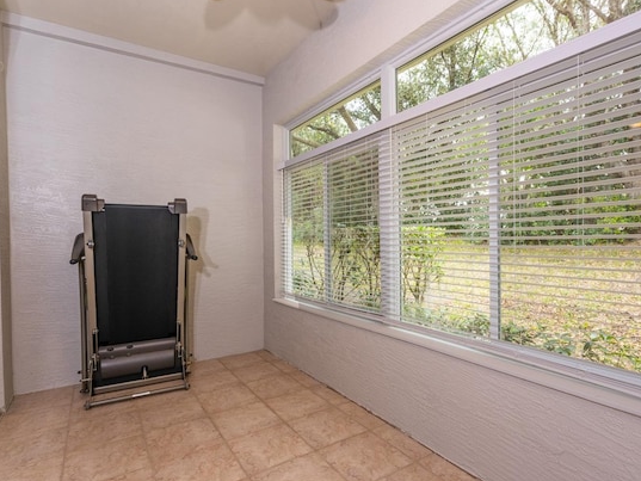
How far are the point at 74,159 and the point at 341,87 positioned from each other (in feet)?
7.38

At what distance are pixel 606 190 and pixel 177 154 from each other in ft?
10.8

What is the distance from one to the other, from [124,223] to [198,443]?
5.41ft

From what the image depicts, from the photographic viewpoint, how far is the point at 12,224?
9.47ft

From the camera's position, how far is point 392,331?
2.23 m

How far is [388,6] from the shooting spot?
215 centimetres

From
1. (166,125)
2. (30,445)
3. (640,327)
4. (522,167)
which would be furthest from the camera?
(166,125)

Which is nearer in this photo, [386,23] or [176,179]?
[386,23]

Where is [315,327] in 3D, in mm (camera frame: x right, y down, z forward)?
(-32, 722, 3034)

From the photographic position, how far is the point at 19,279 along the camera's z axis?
115 inches

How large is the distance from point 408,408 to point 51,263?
291 centimetres

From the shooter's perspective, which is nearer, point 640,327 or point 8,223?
point 640,327

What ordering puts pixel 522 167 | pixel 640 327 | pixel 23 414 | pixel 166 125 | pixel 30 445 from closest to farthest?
pixel 640 327 → pixel 522 167 → pixel 30 445 → pixel 23 414 → pixel 166 125

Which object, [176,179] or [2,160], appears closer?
[2,160]

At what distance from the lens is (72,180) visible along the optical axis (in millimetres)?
3090

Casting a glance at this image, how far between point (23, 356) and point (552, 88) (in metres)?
3.86

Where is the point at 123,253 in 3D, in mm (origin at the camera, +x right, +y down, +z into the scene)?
(-1468, 99, 2817)

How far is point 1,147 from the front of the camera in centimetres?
270

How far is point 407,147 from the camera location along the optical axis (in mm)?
2162

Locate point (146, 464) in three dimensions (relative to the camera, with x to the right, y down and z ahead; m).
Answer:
(-0.91, 1.18, 1.96)

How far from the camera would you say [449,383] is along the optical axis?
1863 mm

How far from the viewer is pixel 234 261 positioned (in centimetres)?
376

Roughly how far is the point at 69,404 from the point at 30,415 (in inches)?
9.1
